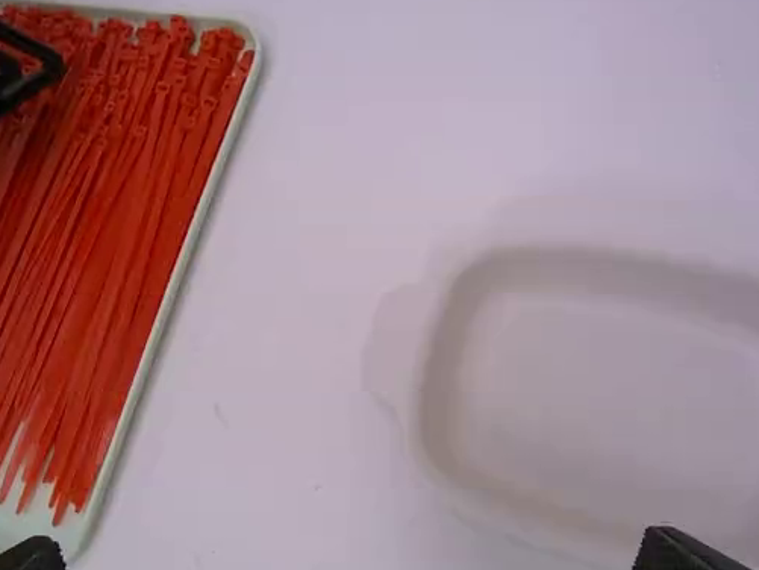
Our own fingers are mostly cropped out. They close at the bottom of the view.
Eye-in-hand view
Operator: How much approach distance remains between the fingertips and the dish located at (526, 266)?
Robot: Around 22.2 centimetres.
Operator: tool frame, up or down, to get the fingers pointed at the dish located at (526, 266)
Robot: Down.
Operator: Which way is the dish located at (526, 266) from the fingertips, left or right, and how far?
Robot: 9.0 centimetres right.
